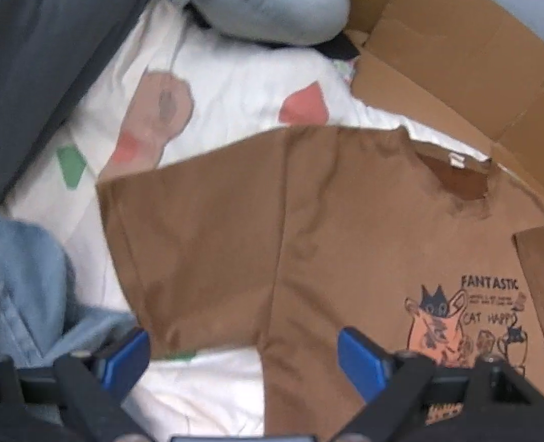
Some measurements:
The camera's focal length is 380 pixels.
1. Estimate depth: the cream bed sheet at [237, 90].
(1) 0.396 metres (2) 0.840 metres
(1)
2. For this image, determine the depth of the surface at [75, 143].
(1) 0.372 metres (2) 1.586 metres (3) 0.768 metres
(1)
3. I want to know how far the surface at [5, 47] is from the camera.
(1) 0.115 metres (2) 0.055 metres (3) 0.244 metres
(3)
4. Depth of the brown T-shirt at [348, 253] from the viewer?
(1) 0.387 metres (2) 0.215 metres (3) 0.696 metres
(1)
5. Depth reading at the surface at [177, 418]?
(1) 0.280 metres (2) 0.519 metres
(1)
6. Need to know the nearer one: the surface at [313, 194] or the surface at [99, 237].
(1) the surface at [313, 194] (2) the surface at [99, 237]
(2)
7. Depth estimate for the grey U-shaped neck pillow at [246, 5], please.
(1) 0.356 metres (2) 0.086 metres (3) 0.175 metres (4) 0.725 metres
(1)
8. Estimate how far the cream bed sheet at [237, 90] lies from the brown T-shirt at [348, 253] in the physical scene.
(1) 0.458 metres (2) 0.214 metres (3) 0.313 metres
(2)
